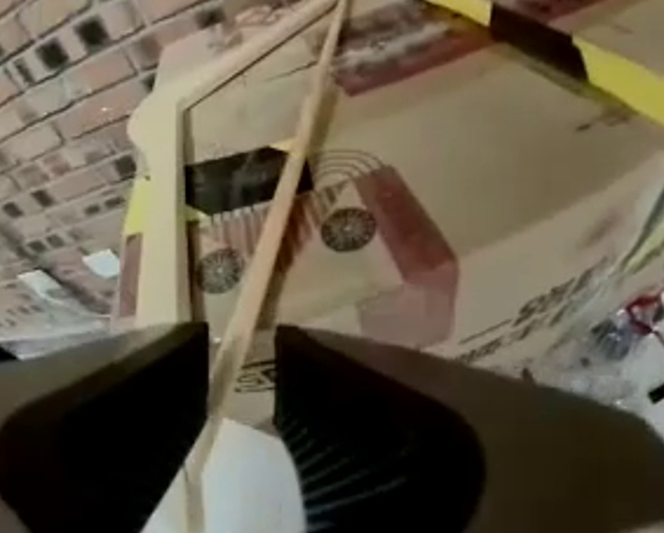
Point to any bar.
=> (296, 165)
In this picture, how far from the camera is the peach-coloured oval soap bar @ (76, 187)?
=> No peach-coloured oval soap bar in view
Can you tell if pixel (172, 224) is closer to the camera than pixel (118, 130)? Write 1 for yes and 0 for no.
=> 1
Please compute the straight-line distance between pixel (268, 57) and pixel (301, 90).
=> About 3.0 in
